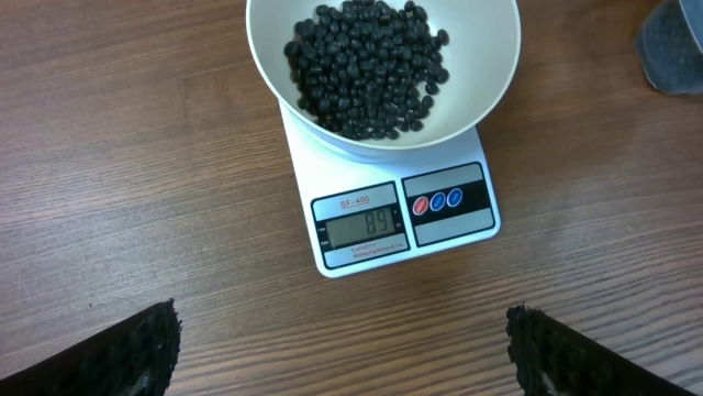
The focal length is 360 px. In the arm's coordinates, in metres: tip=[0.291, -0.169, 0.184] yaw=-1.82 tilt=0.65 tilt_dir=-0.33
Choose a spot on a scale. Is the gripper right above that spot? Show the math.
Scale: pixel (406, 208)
Where the gripper would land: (337, 288)
Gap right in the image ≈ 0.052 m
Gap up in the image ≈ 0.062 m
Image right, in the arm's axes = (cos(yaw), sin(yaw)) = (cos(-1.82), sin(-1.82)) = (-0.247, -0.969)
Image up, in the arm's axes = (-sin(yaw), cos(yaw)) = (0.969, -0.247)
Move = gap right × image right + gap up × image up = 0.052 × (-0.247, -0.969) + 0.062 × (0.969, -0.247) = (0.047, -0.066) m
Goal = tip + move = (0.291, -0.169) + (0.047, -0.066) = (0.338, -0.235) m
Length of the move = √(0.047² + (-0.066)²) = 0.081 m
Lined up (within 0.02 m)? 0.081 ≥ 0.02, so no
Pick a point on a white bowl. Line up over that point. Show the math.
White bowl: pixel (479, 22)
Where the gripper would land: (337, 288)
Gap right in the image ≈ 0.097 m
Gap up in the image ≈ 0.187 m
Image right, in the arm's axes = (cos(yaw), sin(yaw)) = (cos(-1.82), sin(-1.82)) = (-0.247, -0.969)
Image up, in the arm's axes = (-sin(yaw), cos(yaw)) = (0.969, -0.247)
Move = gap right × image right + gap up × image up = 0.097 × (-0.247, -0.969) + 0.187 × (0.969, -0.247) = (0.157, -0.140) m
Goal = tip + move = (0.291, -0.169) + (0.157, -0.140) = (0.448, -0.309) m
Length of the move = √(0.157² + (-0.140)²) = 0.210 m
Already lined up (within 0.02 m)? 0.210 ≥ 0.02, so no
